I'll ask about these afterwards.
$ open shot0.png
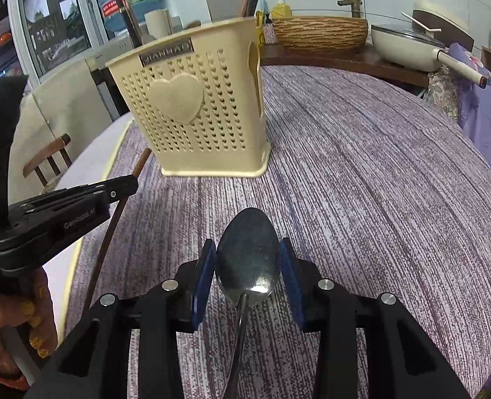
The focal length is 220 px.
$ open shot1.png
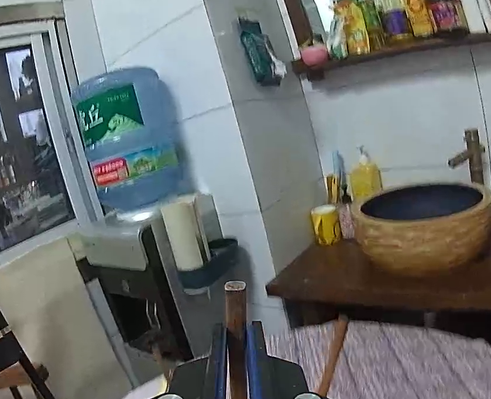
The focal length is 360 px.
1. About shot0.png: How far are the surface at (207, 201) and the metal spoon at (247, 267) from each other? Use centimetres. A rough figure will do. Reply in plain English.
It comes to 12 cm.
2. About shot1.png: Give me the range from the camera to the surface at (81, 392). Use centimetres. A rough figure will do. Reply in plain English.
Maybe 95 cm.
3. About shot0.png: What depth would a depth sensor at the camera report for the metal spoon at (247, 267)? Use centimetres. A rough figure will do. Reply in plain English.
Approximately 11 cm.
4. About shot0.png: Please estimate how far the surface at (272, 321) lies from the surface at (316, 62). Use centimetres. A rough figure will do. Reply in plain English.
About 70 cm.
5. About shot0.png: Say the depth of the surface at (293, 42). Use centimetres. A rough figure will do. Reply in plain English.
Its depth is about 58 cm.
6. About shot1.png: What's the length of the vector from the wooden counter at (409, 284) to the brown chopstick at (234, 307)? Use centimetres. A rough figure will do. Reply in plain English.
roughly 73 cm
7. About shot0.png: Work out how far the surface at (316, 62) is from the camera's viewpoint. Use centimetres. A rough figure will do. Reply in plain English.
The surface at (316, 62) sits about 55 cm away.
